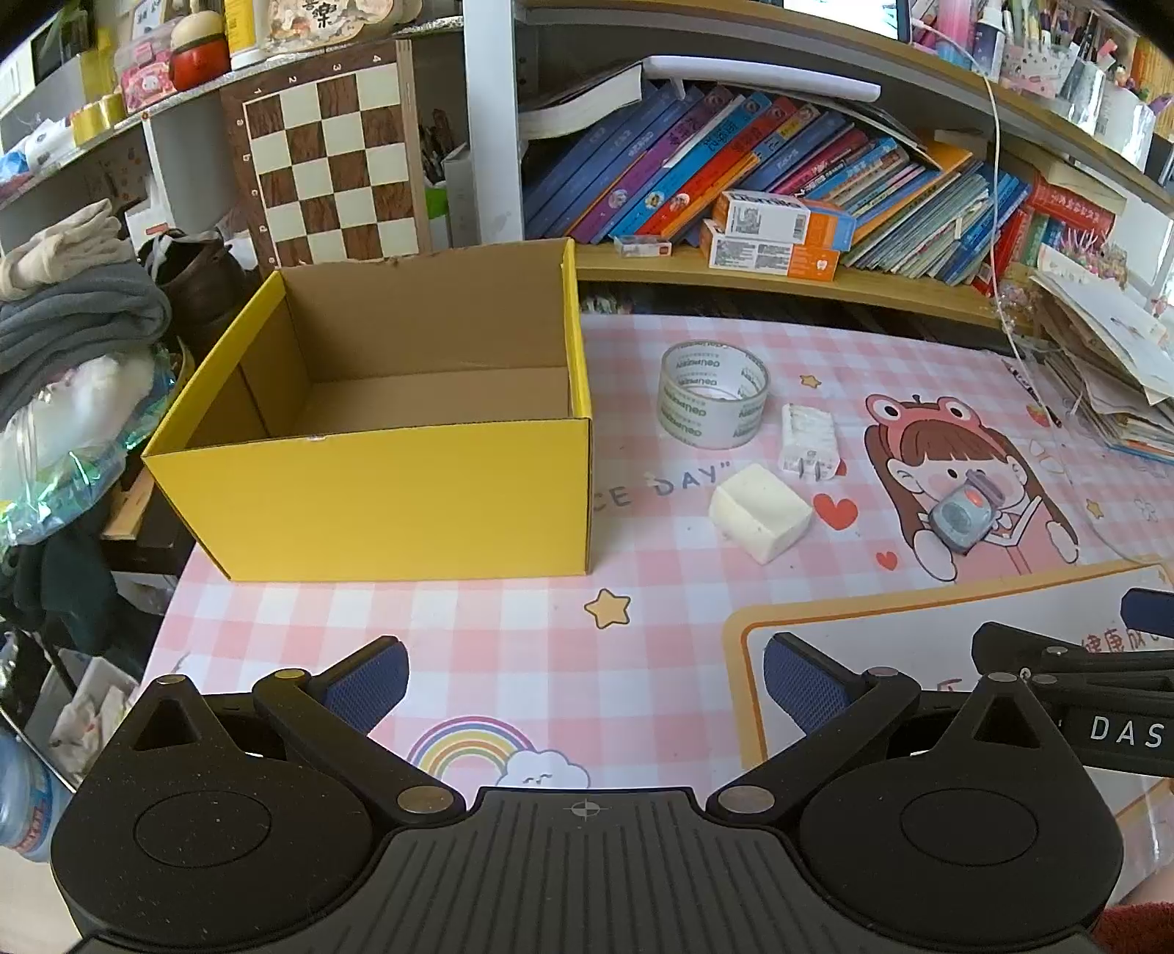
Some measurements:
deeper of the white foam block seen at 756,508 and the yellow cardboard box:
the white foam block
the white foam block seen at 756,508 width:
6 cm
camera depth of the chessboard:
29 cm
